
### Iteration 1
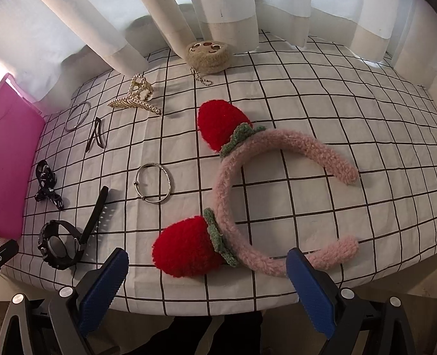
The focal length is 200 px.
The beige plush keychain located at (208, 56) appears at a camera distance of 9.7 in.

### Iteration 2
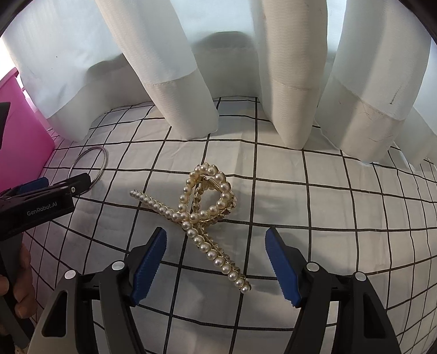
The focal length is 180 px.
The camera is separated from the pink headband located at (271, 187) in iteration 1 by 8.0 in.
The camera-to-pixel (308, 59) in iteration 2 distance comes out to 3.5 in.
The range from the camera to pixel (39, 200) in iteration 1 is 9.7 in.
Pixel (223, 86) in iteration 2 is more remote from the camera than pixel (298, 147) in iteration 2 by 2.0 in.
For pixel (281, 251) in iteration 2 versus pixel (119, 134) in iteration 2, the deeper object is pixel (119, 134) in iteration 2.
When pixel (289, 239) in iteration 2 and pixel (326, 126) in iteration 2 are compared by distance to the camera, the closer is pixel (289, 239) in iteration 2.
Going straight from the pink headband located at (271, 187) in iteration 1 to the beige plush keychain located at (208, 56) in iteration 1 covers 7.9 in.
